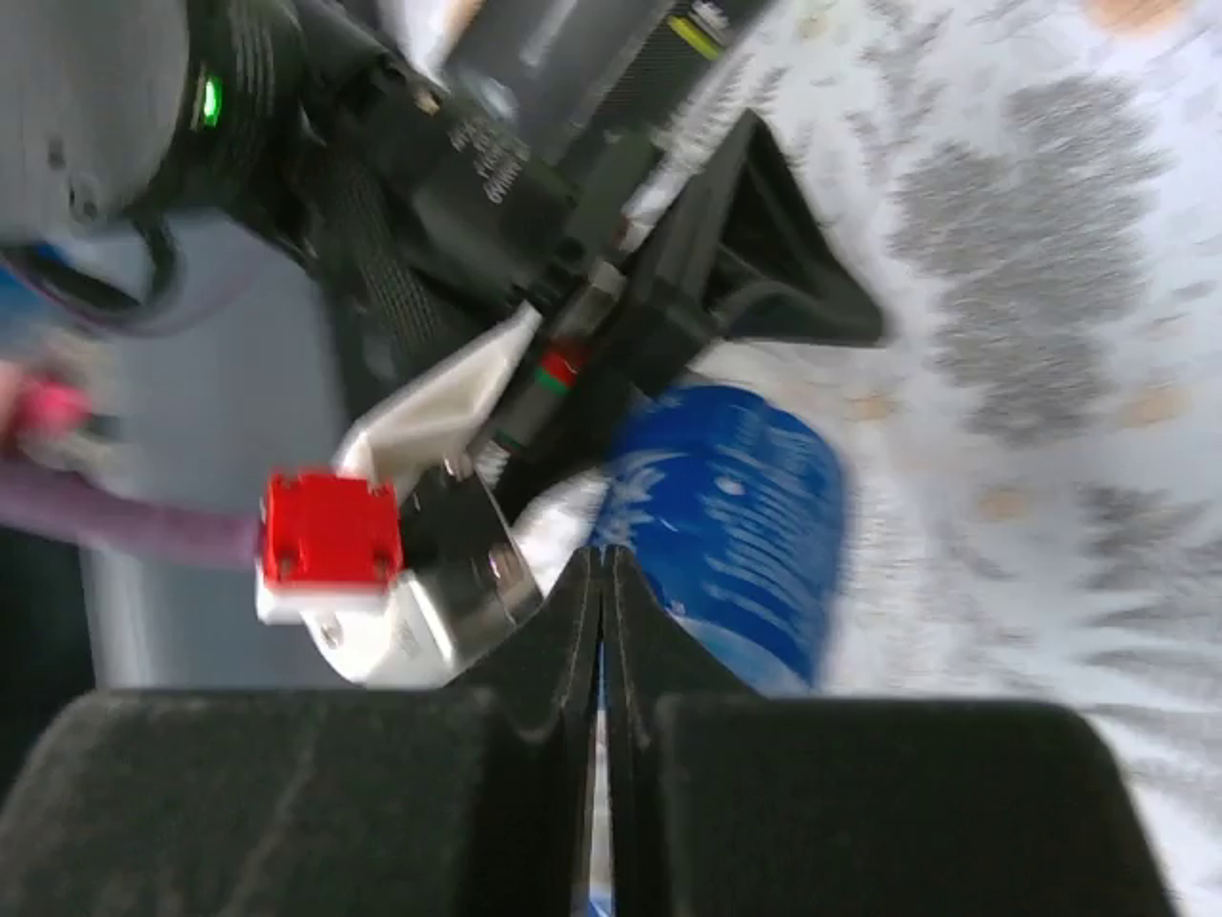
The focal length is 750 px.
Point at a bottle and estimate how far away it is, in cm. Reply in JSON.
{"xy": [728, 501], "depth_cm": 16.4}
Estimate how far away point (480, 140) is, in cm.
17.4
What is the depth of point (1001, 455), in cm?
28.2
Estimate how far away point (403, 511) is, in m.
0.127
